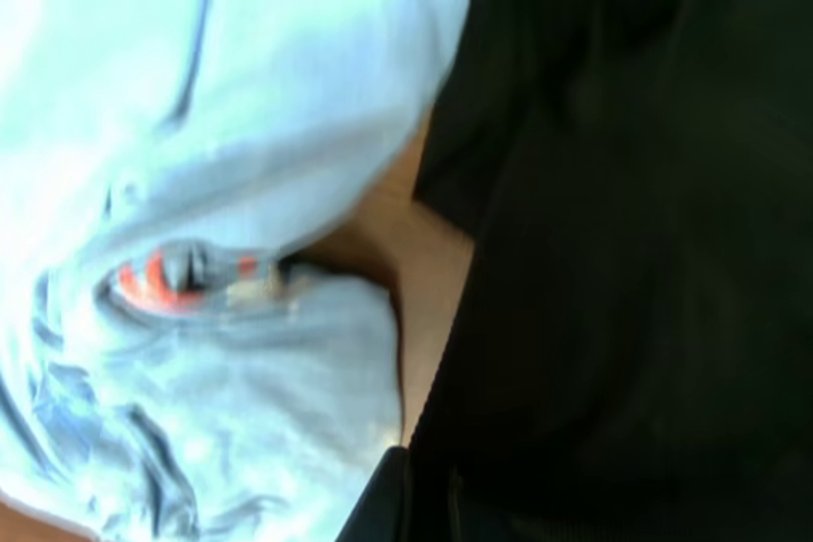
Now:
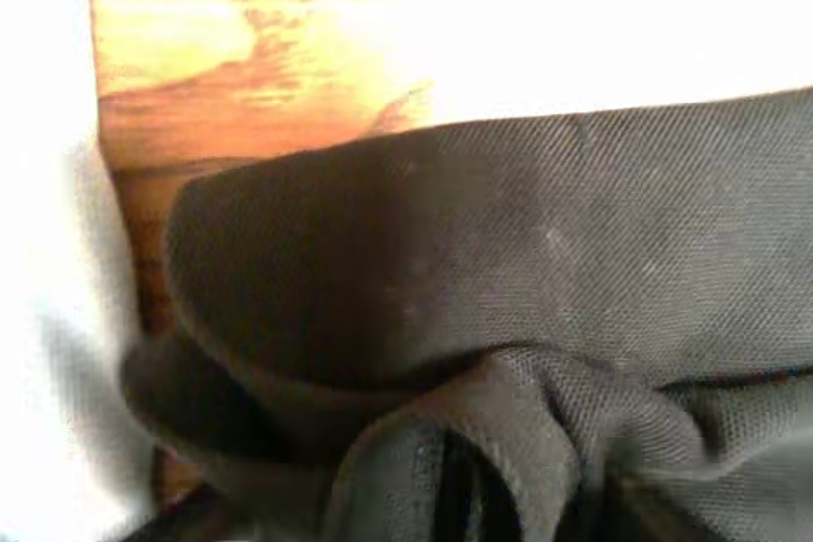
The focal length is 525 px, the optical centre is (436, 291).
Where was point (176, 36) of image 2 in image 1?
out of view
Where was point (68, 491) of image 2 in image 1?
out of view
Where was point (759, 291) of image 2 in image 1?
out of view
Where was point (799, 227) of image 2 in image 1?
out of view
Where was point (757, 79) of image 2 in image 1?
out of view
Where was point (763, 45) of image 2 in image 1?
out of view
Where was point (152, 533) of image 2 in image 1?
on the gripper
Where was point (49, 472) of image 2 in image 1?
out of view
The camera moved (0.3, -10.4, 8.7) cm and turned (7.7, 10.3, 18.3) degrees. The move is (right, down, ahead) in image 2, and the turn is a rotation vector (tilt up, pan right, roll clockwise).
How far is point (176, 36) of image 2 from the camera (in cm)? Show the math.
In image 1: out of view, so can't triangulate
Estimated depth: about 8.4 cm
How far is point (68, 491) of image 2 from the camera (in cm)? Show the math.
In image 1: out of view, so can't triangulate
Estimated depth: about 8.1 cm
